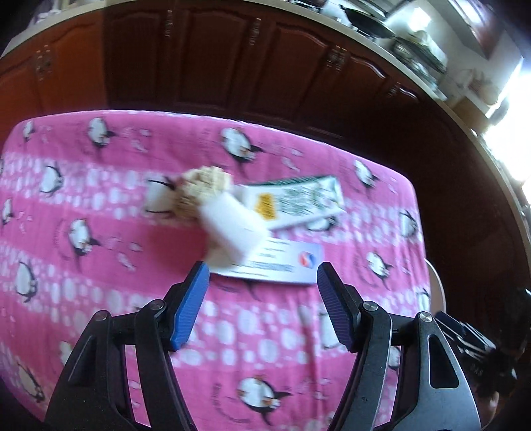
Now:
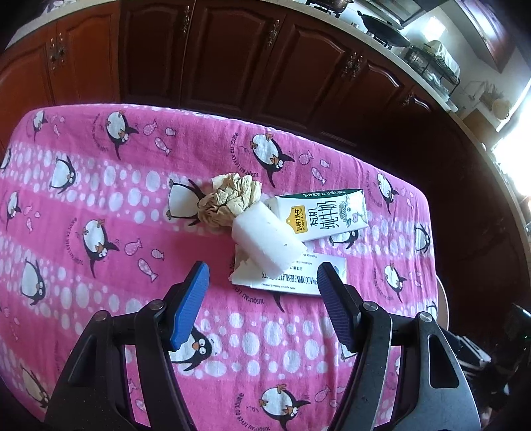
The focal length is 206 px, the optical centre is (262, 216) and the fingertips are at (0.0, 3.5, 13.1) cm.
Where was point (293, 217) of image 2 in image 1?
[262, 205]
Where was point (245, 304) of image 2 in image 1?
[217, 293]
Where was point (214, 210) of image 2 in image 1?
[186, 202]
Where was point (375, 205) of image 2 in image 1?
[353, 192]
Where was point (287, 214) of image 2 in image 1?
[255, 202]
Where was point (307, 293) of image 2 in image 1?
[281, 281]
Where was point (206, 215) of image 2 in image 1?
[179, 208]
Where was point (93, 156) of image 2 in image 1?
[77, 161]
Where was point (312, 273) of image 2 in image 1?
[286, 261]
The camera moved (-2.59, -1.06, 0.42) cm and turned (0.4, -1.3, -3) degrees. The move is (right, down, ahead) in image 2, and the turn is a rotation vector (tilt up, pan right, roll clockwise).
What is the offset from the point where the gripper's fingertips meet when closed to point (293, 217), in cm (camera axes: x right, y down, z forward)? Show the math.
Same point in image 1: (262, 205)
Lens distortion: small
With the camera's turn undone = (262, 205) rotated by (-0.4, 1.3, 3) degrees = (267, 207)
Shift in x = 267 - 293 = -26 px
Pixels from centre = 267 - 262 = 5 px
Depth = (focal length × move right - pixels from centre × move ahead) / shift = (206 × (-2.59) - 5 × 0.42) / (-26) = (-533.54 - 2.1) / (-26) = -535.64 / (-26) = 20.6 cm
Right of the camera = (x - centre x) × depth / focal length = (293 - 262) × 20.6 / 206 = 3.1 cm
Down from the camera = (y - centre y) × depth / focal length = (217 - 216) × 20.6 / 206 = 0.1 cm
Offset = (right, down, depth) - fingertips = (3.1, 0.1, 20.6) - (0.0, 3.5, 13.1) = (3.1, -3.4, 7.5) cm
Between the fingers? no
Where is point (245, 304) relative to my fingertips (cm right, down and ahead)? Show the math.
Same point in image 1: (217, 293)
Lens distortion: too large to triangulate
Depth ≈ 18.3 cm
Right of the camera ≈ -1.6 cm
Down from the camera ≈ 8.4 cm
Offset = (right, down, depth) - fingertips = (-1.6, 8.4, 18.3) - (0.0, 3.5, 13.1) = (-1.6, 4.9, 5.2) cm
Between the fingers? no
